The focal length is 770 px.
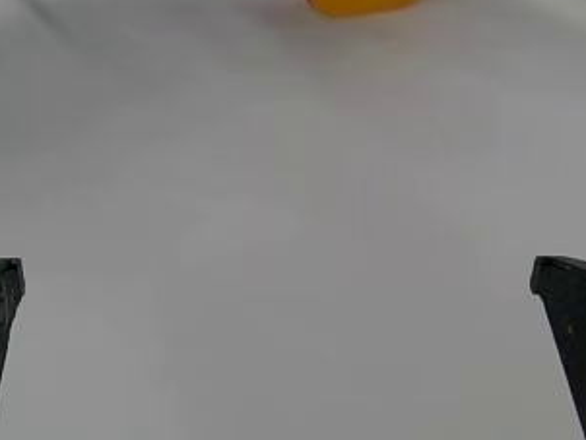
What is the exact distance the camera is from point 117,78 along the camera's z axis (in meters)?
0.328

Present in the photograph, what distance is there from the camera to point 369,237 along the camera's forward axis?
0.823 feet

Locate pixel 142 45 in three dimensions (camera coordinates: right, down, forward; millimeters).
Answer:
(-71, -82, 351)

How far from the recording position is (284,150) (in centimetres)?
28.8

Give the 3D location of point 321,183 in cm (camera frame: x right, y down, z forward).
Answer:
(0.9, -1.3, 27.2)

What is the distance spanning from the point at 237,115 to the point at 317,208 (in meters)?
0.066

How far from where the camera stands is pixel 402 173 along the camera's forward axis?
277mm

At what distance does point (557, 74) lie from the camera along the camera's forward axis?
32.8cm

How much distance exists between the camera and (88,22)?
0.369 metres

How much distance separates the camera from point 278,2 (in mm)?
383

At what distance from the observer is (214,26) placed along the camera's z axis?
36.4 centimetres

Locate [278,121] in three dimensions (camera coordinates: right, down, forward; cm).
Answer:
(-0.7, -3.9, 30.4)

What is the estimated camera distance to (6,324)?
0.096 meters
